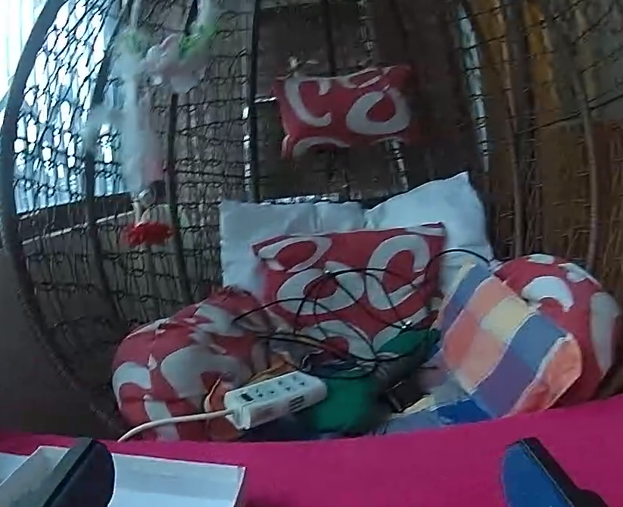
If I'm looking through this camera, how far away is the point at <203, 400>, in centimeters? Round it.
55 centimeters
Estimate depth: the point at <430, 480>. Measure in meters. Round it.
0.40 meters
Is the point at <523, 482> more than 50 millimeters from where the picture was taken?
yes
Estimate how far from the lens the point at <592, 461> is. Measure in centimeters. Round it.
36 centimeters
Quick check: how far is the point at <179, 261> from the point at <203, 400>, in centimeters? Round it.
42 centimeters
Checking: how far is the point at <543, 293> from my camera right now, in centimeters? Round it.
54 centimeters
